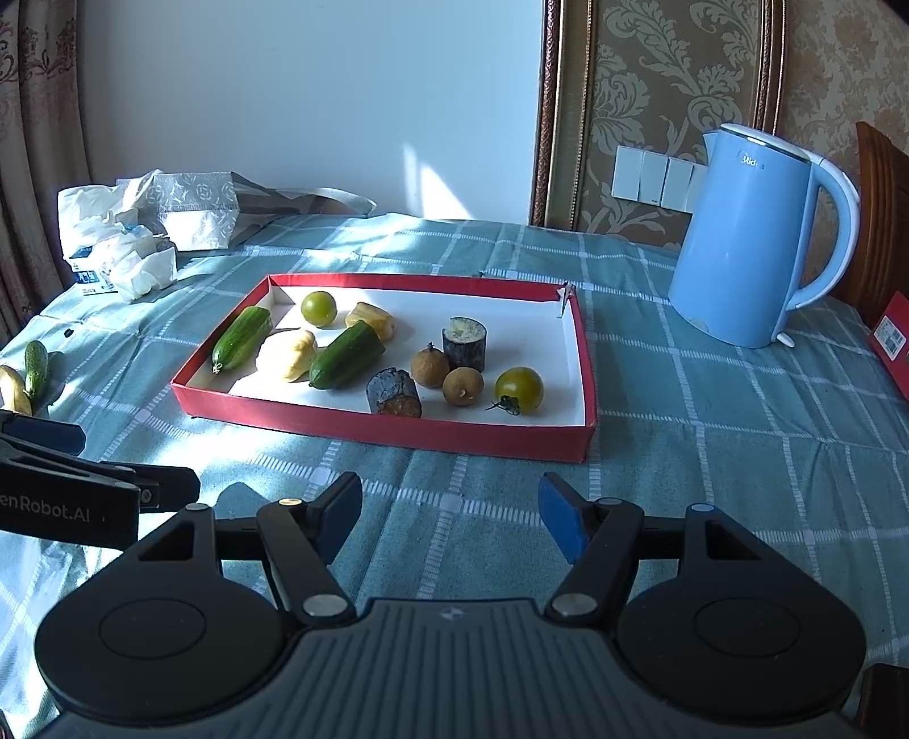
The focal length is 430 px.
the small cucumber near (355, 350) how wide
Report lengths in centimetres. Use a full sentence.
From the image, the width of the small cucumber near (355, 350) is estimated at 3.2 centimetres.
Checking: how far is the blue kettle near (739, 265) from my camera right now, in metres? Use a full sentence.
The camera is separated from the blue kettle near (739, 265) by 0.361 metres.
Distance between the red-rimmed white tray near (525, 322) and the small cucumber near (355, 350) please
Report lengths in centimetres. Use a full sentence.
The actual distance between the red-rimmed white tray near (525, 322) and the small cucumber near (355, 350) is close to 16.7 centimetres.
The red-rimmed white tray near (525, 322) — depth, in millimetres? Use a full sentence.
The camera is separated from the red-rimmed white tray near (525, 322) by 399 millimetres.
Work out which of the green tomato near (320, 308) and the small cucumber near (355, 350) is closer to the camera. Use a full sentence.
In the comparison between the green tomato near (320, 308) and the small cucumber near (355, 350), the closer to the camera is the small cucumber.
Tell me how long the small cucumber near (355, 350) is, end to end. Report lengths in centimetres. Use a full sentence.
The real-world length of the small cucumber near (355, 350) comes to approximately 6.6 centimetres.
